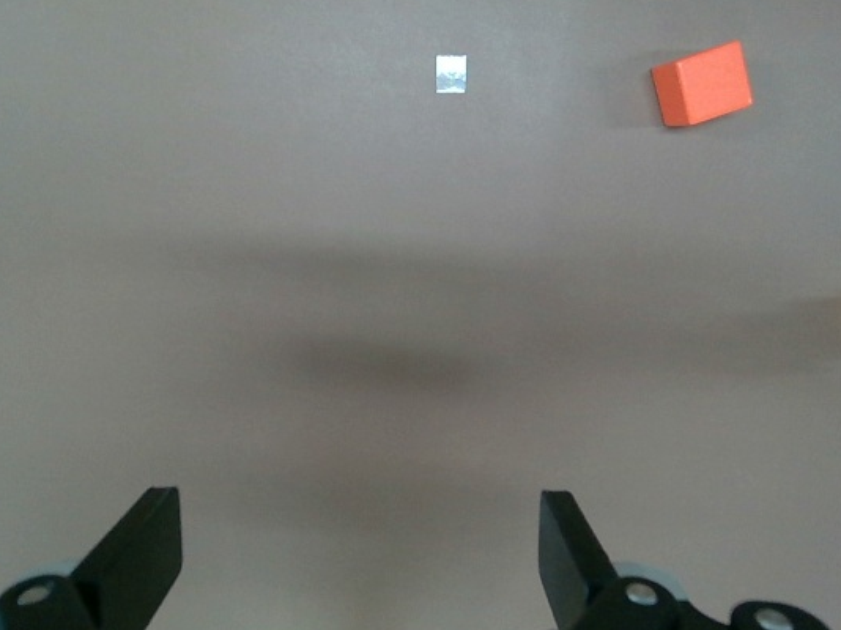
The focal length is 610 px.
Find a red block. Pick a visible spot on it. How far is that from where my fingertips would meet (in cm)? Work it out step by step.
Where the fingertips would meet: pixel (361, 503), depth ≈ 16.4 cm
Red block: pixel (704, 85), depth ≈ 45.2 cm
Forward = object depth − fingertip depth = 45.2 − 16.4 = 28.8 cm
Right of the fingertips ≈ 23.8 cm
Down from the fingertips ≈ -20.2 cm
Total distance = √(forward² + right² + down²) = √(28.8² + 23.8² + (-20.2)²) = 42.5 cm
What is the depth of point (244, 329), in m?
0.55
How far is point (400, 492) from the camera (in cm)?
58.0
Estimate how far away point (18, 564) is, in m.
0.60
